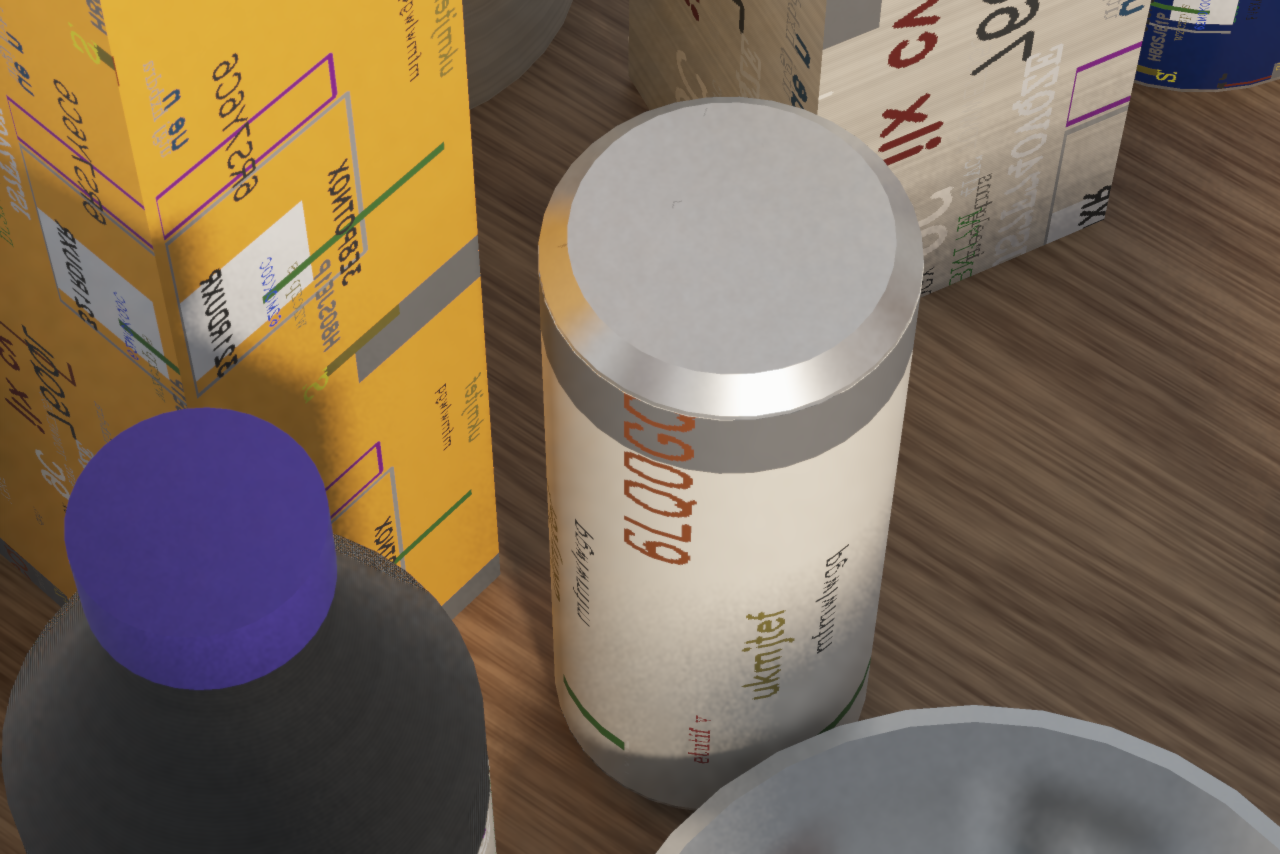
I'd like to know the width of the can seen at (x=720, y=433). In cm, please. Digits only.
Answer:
5.2
